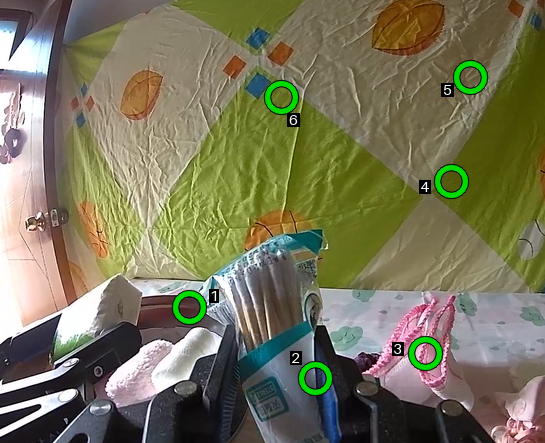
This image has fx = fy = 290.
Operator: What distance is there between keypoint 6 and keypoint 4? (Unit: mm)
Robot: distance from keypoint 6 to keypoint 4 is roughly 307 millimeters
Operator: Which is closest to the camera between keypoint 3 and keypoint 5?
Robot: Checking keypoint 3 against keypoint 5, the one with less depth is keypoint 3.
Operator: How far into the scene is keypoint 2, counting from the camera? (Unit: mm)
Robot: Relative to the camera, keypoint 2 sits at a depth of 90 millimeters.
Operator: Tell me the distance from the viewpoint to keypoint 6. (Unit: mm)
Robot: The z-distance from the camera to keypoint 6 is 455 millimeters.
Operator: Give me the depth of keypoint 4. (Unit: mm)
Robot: Along the camera's viewing axis, keypoint 4 is 386 millimeters out.
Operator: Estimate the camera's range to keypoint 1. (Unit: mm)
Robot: Keypoint 1 sits 347 millimeters from the camera.
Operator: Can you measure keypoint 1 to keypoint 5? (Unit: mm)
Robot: Taking depth into account, keypoint 1 and keypoint 5 are 547 millimeters apart.
